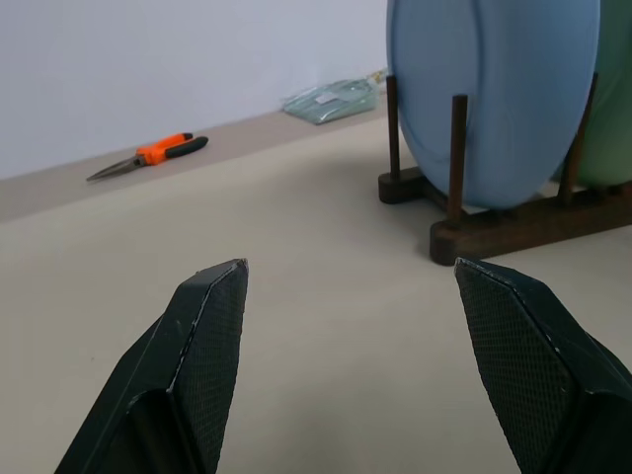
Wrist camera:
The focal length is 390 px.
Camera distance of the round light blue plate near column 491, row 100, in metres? 0.190 m
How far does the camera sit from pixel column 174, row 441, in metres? 0.061 m
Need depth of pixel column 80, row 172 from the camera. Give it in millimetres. 511 mm
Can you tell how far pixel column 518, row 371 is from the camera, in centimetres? 7.2 cm
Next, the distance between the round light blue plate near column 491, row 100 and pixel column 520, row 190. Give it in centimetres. 5.4 cm
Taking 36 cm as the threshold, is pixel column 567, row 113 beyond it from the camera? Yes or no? no
